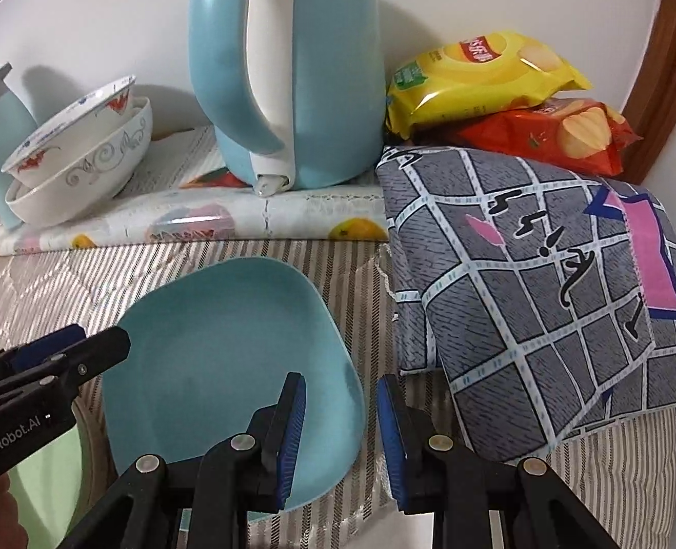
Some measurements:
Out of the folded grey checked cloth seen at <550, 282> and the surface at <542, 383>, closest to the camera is the surface at <542, 383>.
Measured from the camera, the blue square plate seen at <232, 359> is 164 millimetres away.
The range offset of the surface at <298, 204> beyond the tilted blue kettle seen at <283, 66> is 45 millimetres.
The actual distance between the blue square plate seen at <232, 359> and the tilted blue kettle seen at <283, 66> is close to 174 millimetres.
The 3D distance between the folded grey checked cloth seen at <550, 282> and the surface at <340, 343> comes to 124 millimetres.
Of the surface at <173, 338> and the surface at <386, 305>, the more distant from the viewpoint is the surface at <386, 305>.
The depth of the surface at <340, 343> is 148 millimetres.
